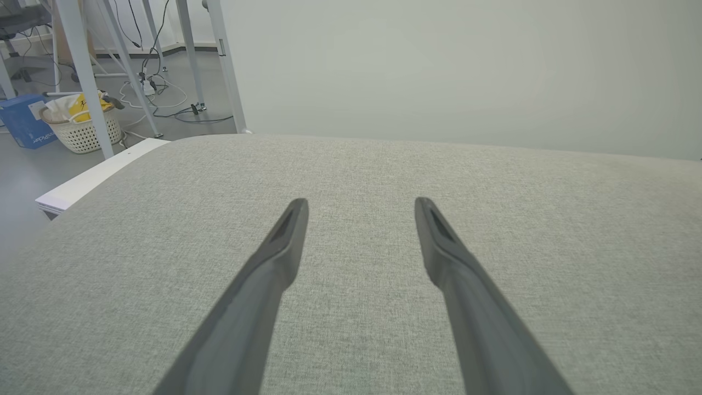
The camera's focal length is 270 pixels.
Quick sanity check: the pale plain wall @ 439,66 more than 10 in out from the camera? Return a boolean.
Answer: True
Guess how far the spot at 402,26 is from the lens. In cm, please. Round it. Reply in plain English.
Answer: Measured from the camera, the spot at 402,26 is 51 cm away.
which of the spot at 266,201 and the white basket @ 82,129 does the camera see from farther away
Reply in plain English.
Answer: Given the spot at 266,201 and the white basket @ 82,129, the farther one from the lens is the white basket @ 82,129.
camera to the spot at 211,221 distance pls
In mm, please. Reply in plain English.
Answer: The distance from the camera to the spot at 211,221 is 251 mm.
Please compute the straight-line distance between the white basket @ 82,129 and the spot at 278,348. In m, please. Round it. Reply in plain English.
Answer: A string stretched from the white basket @ 82,129 to the spot at 278,348 would measure 1.43 m.
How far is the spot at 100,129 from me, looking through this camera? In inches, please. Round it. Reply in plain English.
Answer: The distance between the lens and the spot at 100,129 is 34 in.
